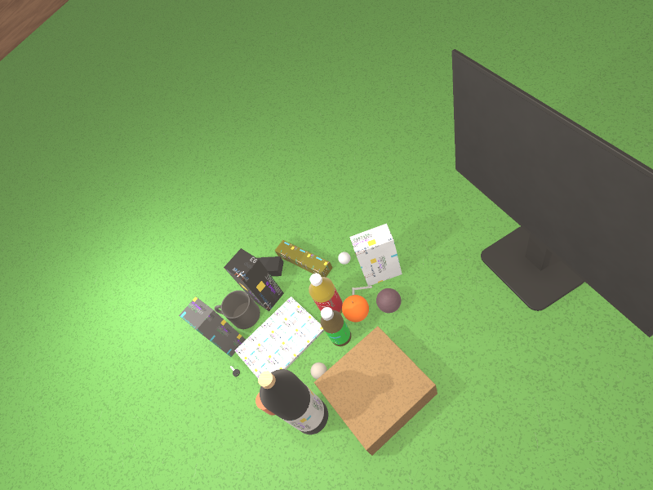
The book seen at (280, 339) has a depth from the camera of 121.7 centimeters.
From the camera's viewpoint, the farther of pixel (365, 362) and pixel (282, 376) is pixel (365, 362).
The book seen at (280, 339) and pixel (282, 376) sit about 34.0 centimeters from each other.
